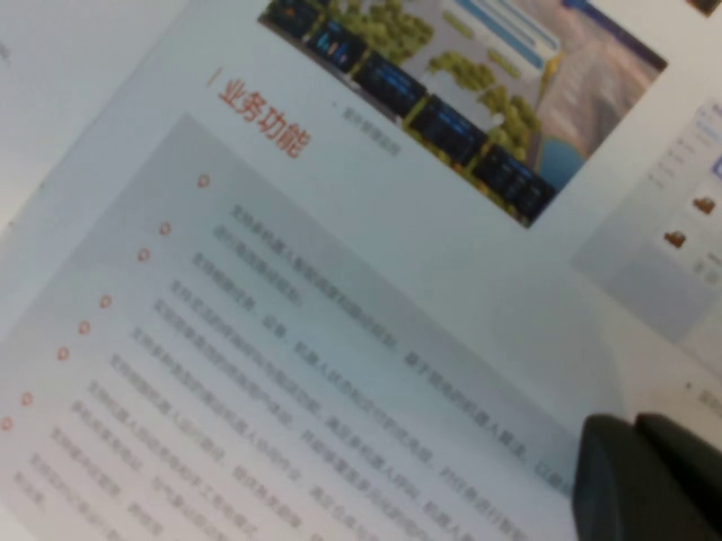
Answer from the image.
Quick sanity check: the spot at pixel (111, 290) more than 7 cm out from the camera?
yes

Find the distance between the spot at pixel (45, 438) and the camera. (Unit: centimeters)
14.4 cm or so.

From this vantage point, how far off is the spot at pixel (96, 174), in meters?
Around 0.149 m.

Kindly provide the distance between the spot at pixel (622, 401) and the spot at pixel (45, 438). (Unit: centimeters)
About 11.5 cm apart.

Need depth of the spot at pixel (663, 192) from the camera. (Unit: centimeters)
It's roughly 13.0 cm from the lens.

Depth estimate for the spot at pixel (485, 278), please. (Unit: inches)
Somewhere near 5.2 in.

